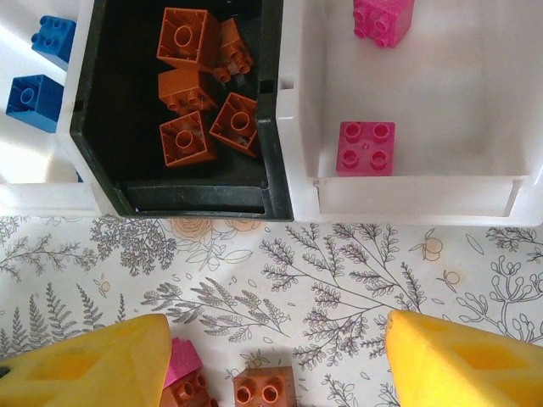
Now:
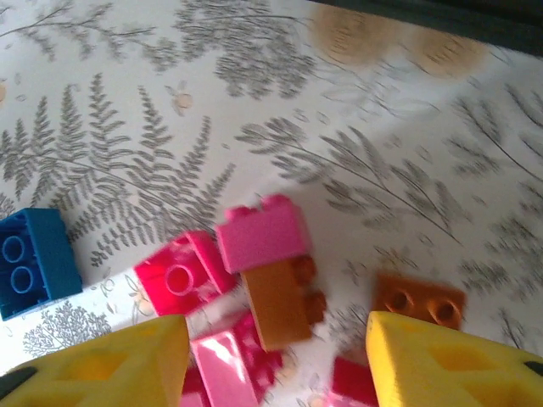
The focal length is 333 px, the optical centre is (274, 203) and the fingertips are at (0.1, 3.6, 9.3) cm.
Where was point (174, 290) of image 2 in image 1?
out of view
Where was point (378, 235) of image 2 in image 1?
[240, 345]
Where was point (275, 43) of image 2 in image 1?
[151, 235]
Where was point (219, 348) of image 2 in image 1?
out of view
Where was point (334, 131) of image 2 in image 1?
[197, 282]
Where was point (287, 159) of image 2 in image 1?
[174, 309]
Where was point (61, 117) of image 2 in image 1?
[30, 319]
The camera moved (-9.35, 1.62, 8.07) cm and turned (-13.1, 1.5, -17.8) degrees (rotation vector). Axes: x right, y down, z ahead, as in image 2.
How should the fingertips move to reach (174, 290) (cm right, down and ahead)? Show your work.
Match in image 1: out of view, so can't triangulate
Estimated depth ~ 14.3 cm
Right of the camera = (x - centre x) * depth / focal length = (174 - 274) * 14.3 / 333 = -4.3 cm
Down from the camera = (y - centre y) * depth / focal length = (290 - 203) * 14.3 / 333 = 3.7 cm
From the fingertips = (right, down, depth) - fingertips = (-4.3, 3.7, 14.3) - (0.1, 3.6, 9.3) = (-4.4, 0.1, 5.0) cm
Would closing now pinch that exact spot? no
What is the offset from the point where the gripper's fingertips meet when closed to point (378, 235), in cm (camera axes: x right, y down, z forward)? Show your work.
Match in image 1: (240, 345)
Lens distortion: small
Without the rotation = (240, 345) rotated by (13.1, -1.5, 17.8) degrees = (206, 246)
Disparity in x = 206 - 378 = -172 px
Pixels from centre = 206 - 274 = -68 px
Depth = (focal length * move right - pixels from centre * move ahead) / disparity = (333 * (-9.35) - (-68) * 8.07) / (-172) = (-3113.55 - (-548.76)) / (-172) = -2564.79 / (-172) = 14.9 cm
Right of the camera = (x - centre x) * depth / focal length = (378 - 274) * 14.9 / 333 = 4.7 cm
Down from the camera = (y - centre y) * depth / focal length = (235 - 203) * 14.9 / 333 = 1.4 cm
From the fingertips = (right, down, depth) - fingertips = (4.7, 1.4, 14.9) - (0.1, 3.6, 9.3) = (4.6, -2.2, 5.6) cm
Would closing now pinch that exact spot? no
